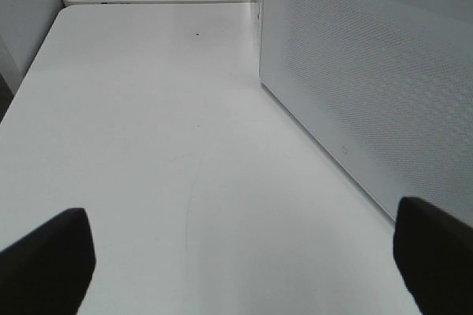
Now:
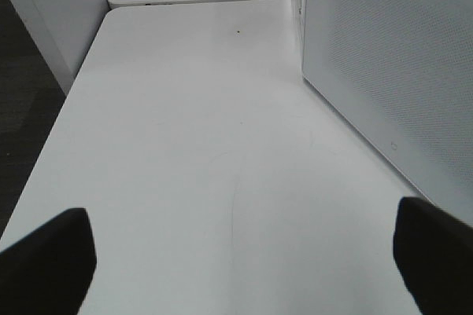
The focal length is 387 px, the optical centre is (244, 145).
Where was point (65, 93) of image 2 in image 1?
[13, 92]
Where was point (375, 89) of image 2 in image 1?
[327, 94]
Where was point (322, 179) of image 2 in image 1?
[276, 182]
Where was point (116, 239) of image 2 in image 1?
hidden
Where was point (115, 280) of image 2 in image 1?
hidden
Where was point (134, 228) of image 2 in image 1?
hidden
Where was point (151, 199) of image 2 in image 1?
[102, 204]
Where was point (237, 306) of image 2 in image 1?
[188, 311]
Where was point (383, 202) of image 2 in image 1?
[334, 204]
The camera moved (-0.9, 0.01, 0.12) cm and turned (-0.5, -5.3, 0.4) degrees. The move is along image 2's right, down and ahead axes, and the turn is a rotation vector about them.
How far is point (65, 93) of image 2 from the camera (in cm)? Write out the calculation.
In image 1: (13, 92)
Lens distortion: small
Corrected for the turn = (13, 92) rotated by (0.5, 5.3, -0.4) degrees = (59, 93)
Disparity in x = 59 - 65 = -6 px, too small to triangulate
Estimated depth ~ 61.4 cm
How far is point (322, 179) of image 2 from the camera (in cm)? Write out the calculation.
In image 1: (276, 182)
Lens distortion: small
Corrected for the turn = (276, 182) rotated by (0.5, 5.3, -0.4) degrees = (313, 179)
Disparity in x = 313 - 322 = -9 px, too small to triangulate
Estimated depth ~ 42.2 cm
